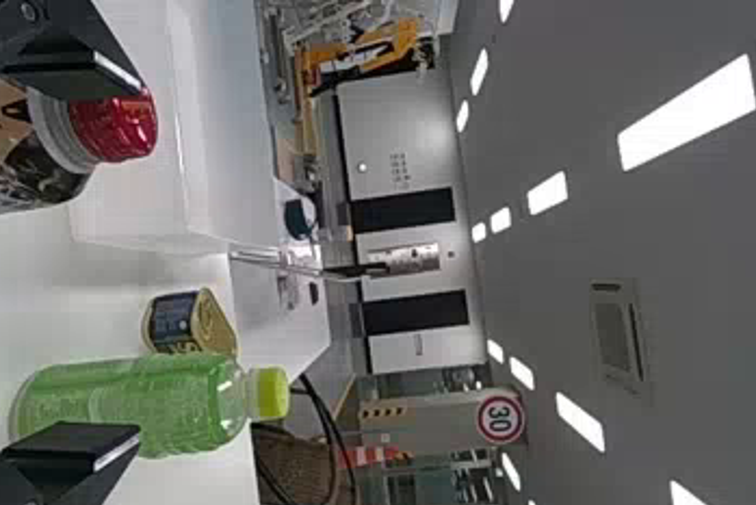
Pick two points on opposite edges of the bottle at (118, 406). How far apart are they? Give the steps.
True size ≈ 15.3 cm
Opposite edges: (16, 406), (287, 406)
Size in pixels = 287 − 16 = 271 px
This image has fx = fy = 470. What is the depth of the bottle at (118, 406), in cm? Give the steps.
Depth = focal length × true size / size in pixels = 470 × 15.3 / 271 = 26.5 cm
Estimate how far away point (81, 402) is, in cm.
25.6
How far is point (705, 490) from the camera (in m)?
2.64
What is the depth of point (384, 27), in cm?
504.0
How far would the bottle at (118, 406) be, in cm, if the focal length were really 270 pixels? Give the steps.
Depth = focal length × true size / size in pixels = 270 × 15.3 / 271 = 15.2 cm
